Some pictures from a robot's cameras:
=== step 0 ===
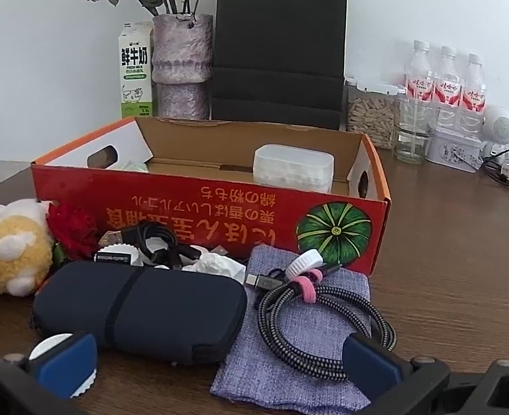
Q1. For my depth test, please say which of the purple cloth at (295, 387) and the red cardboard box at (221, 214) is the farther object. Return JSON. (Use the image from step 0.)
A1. {"estimate": "red cardboard box"}

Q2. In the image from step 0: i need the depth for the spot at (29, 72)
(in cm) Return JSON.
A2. {"estimate_cm": 91.5}

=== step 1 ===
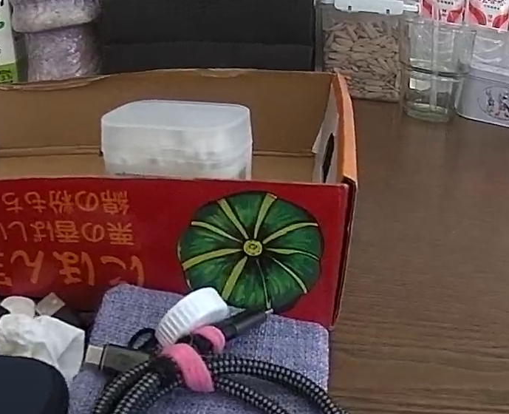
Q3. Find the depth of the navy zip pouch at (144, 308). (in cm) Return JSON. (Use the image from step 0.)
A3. {"estimate_cm": 21.0}

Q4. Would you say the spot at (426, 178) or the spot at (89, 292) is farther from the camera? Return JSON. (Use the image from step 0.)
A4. {"estimate": "spot at (426, 178)"}

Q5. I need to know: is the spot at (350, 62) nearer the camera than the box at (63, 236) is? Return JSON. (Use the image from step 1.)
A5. {"estimate": false}

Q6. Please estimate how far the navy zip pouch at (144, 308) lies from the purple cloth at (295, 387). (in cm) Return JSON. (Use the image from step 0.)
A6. {"estimate_cm": 9.9}

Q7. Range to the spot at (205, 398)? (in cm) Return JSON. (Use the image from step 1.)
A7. {"estimate_cm": 19.4}

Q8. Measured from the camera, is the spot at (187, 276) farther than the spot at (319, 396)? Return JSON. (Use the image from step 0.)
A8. {"estimate": true}

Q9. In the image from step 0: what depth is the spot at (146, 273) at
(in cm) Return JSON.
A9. {"estimate_cm": 23.9}

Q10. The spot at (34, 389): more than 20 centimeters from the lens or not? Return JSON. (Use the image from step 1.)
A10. {"estimate": false}

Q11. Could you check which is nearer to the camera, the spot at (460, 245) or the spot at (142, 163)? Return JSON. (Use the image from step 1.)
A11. {"estimate": "spot at (142, 163)"}

